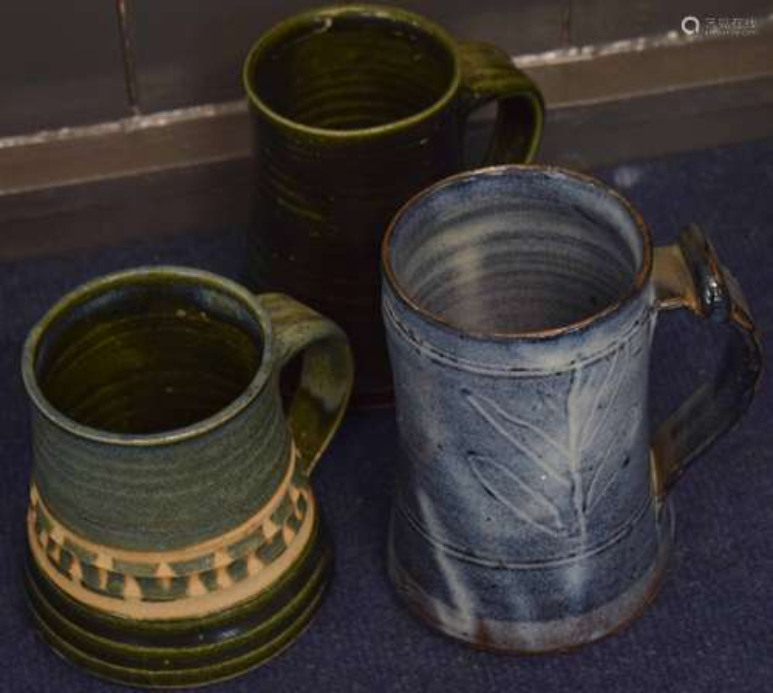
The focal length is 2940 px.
[INFO] dist the mug lip near x=520, y=334 to the dark green glazed mug near x=177, y=475: 12 centimetres
[INFO] dist the stoneware mug near x=540, y=404 to the mug base near x=183, y=638: 15 centimetres
[INFO] dist point x=300, y=220 to point x=186, y=192: 14 centimetres
[INFO] dist point x=136, y=498 to point x=412, y=163: 16 centimetres
[INFO] viewer distance to the stoneware mug near x=540, y=404: 92 centimetres
[INFO] point x=186, y=192 or the mug lip near x=520, y=334 in front: the mug lip near x=520, y=334
